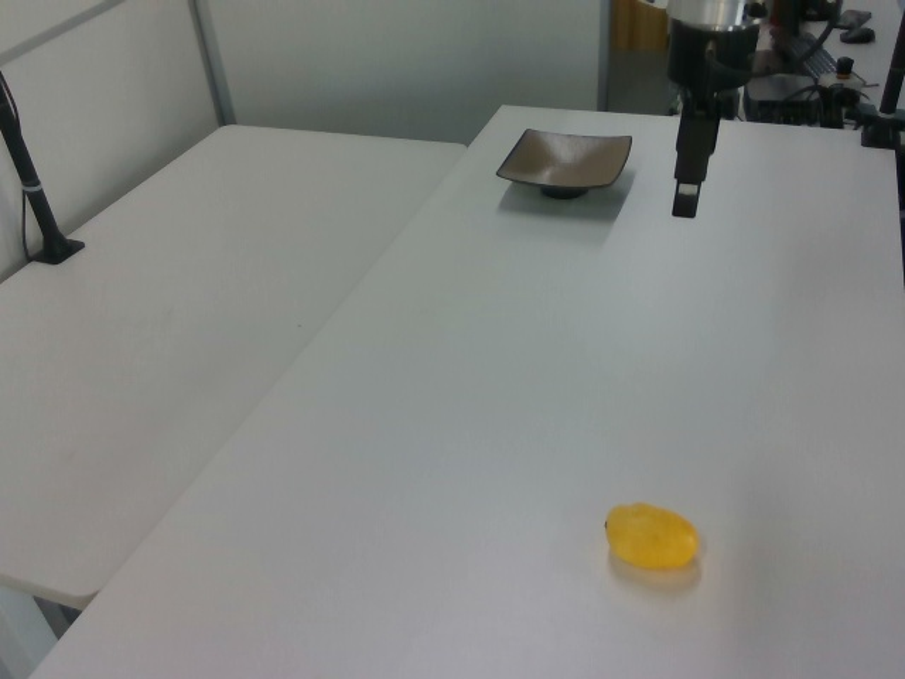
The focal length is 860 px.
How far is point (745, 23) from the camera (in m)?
0.714
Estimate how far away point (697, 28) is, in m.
0.735
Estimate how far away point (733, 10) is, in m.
0.707
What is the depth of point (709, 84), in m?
0.747
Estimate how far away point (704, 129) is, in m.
0.737
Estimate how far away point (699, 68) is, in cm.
74.4
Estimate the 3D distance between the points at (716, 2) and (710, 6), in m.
0.005
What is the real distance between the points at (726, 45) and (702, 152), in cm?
8.9
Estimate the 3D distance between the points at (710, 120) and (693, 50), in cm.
6.3
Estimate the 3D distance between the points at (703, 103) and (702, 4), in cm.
8.4
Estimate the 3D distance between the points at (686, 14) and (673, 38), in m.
0.034
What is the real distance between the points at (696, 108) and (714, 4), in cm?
8.9
